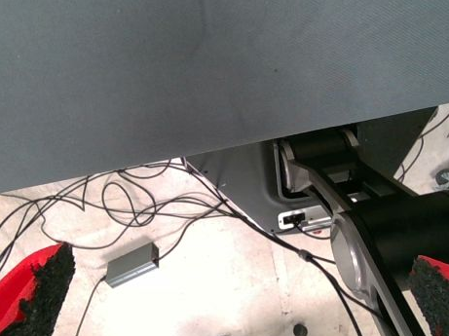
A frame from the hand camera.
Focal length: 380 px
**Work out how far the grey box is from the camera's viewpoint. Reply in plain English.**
Depth: 4.7 feet.

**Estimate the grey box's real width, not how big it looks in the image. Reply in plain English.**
About 0.3 feet.

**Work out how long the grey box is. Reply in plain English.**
My estimate is 0.7 feet.

